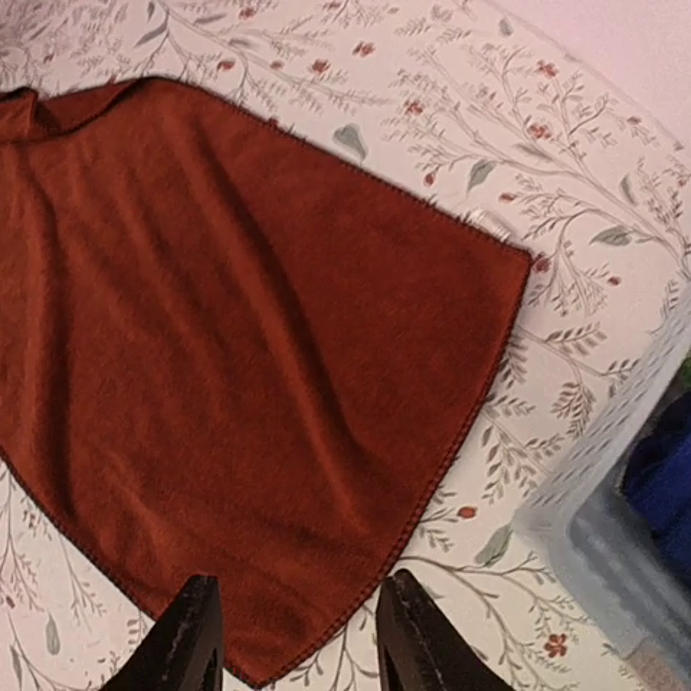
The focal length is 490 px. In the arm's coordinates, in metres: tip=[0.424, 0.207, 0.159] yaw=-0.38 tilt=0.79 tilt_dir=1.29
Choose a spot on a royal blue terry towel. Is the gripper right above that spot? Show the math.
Royal blue terry towel: pixel (688, 471)
Going straight down, the gripper lands at: (326, 546)
Gap right in the image: about 0.172 m
Gap up in the image: about 0.016 m
Image right, in the arm's axes = (cos(yaw), sin(yaw)) = (cos(-0.38), sin(-0.38)) = (0.929, -0.371)
Image up, in the arm's axes = (-sin(yaw), cos(yaw)) = (0.371, 0.929)
Move = gap right * image right + gap up * image up = 0.172 * (0.929, -0.371) + 0.016 * (0.371, 0.929) = (0.166, -0.049) m
Target = tip + move = (0.424, 0.207) + (0.166, -0.049) = (0.590, 0.158) m
Length of the move = sqrt(0.166^2 + (-0.049)^2) = 0.173 m
Lined up (within 0.02 m)? 0.173 >= 0.02, so no
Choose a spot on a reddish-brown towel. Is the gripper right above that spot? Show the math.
Reddish-brown towel: pixel (219, 341)
Going straight down, the gripper lands at: (326, 546)
Gap right in the image: about -0.055 m
Gap up in the image: about 0.109 m
Image right, in the arm's axes = (cos(yaw), sin(yaw)) = (cos(-0.38), sin(-0.38)) = (0.929, -0.371)
Image up, in the arm's axes = (-sin(yaw), cos(yaw)) = (0.371, 0.929)
Move = gap right * image right + gap up * image up = -0.055 * (0.929, -0.371) + 0.109 * (0.371, 0.929) = (-0.011, 0.122) m
Target = tip + move = (0.424, 0.207) + (-0.011, 0.122) = (0.413, 0.329) m
Length of the move = sqrt((-0.011)^2 + 0.122^2) = 0.122 m
Lined up (within 0.02 m)? 0.122 >= 0.02, so no
